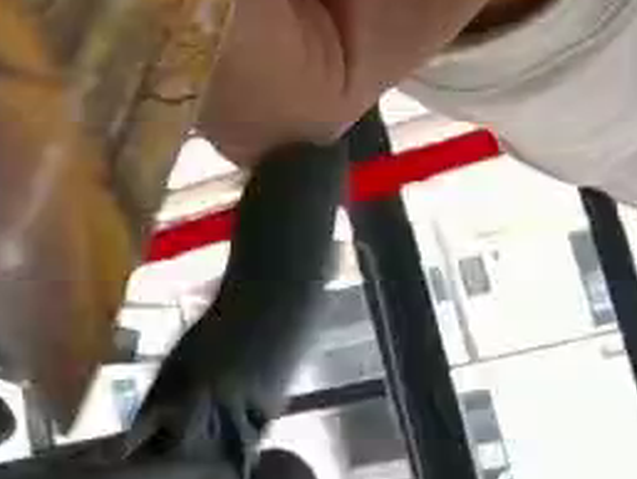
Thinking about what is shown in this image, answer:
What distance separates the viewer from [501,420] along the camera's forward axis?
3.365 metres

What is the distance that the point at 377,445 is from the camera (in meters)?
3.579

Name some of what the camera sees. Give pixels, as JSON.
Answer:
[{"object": "card", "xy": [73, 16]}]

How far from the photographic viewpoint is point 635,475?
3246 millimetres

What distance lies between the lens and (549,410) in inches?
131.34

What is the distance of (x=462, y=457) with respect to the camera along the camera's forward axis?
3322 millimetres

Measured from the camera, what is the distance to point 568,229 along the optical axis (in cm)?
339.4

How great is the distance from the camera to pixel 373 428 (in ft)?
11.776
